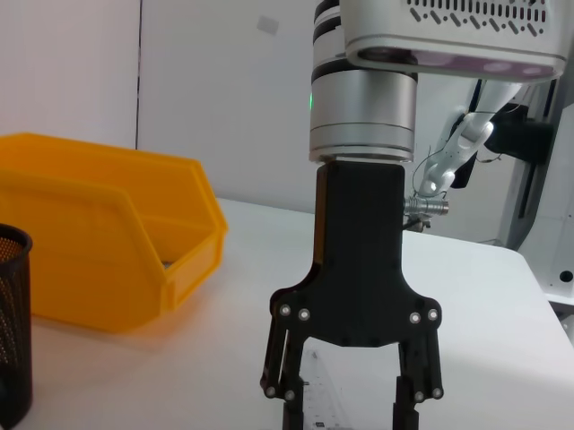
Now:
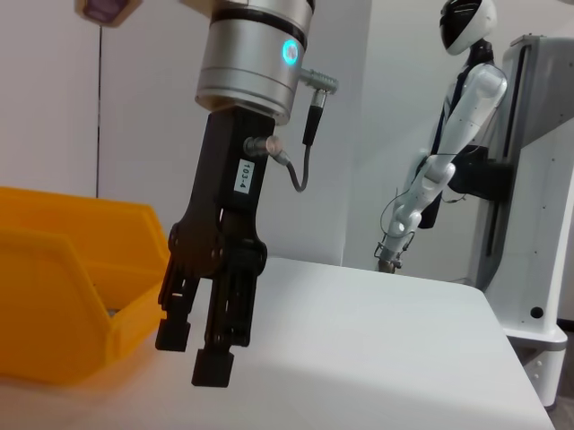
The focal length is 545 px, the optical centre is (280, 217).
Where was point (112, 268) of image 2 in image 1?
[160, 220]
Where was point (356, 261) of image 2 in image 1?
hidden
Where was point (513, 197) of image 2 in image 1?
[551, 159]
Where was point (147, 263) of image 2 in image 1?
[194, 217]
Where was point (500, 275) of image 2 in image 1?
[531, 238]
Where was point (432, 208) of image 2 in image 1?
[466, 167]
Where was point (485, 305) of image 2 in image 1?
[526, 269]
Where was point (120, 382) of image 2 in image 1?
[171, 331]
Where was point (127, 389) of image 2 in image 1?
[178, 338]
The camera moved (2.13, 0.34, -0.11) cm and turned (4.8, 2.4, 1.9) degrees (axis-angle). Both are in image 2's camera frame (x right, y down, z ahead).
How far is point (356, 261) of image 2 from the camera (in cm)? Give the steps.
Match in image 1: hidden, so can't triangulate
Depth ≈ 250.1 cm
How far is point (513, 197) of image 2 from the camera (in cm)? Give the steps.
Match in image 1: (551, 159)
Lens distortion: small
With the camera's turn undone = (551, 159) rotated by (-4.8, -2.4, -1.9) degrees = (520, 197)
Disparity in x = 520 − 513 = 7 px, too small to triangulate
Depth ≈ 187.5 cm
